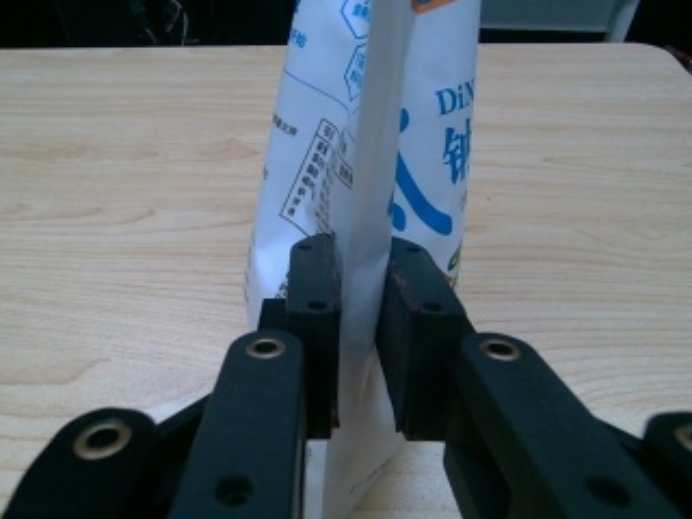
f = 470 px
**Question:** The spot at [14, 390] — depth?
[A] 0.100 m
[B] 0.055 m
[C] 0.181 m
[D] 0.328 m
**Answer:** C

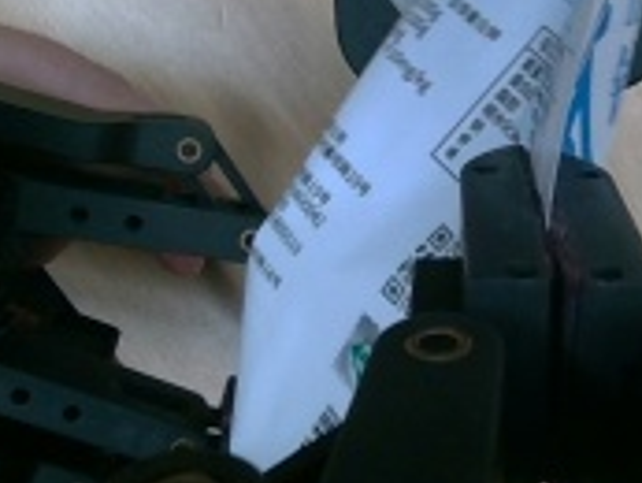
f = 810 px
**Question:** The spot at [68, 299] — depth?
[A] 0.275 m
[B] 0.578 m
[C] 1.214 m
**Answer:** A

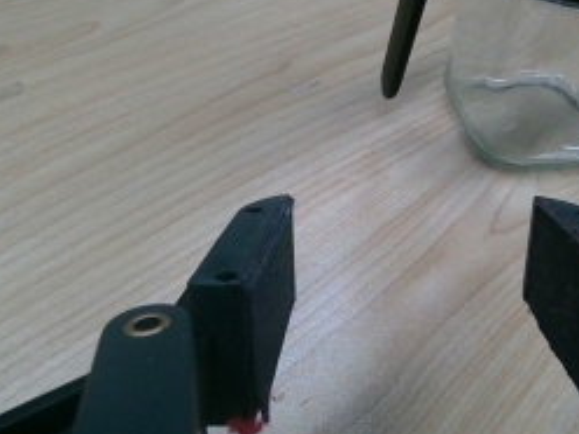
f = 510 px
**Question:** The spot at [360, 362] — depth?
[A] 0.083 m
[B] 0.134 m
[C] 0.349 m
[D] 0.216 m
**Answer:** B

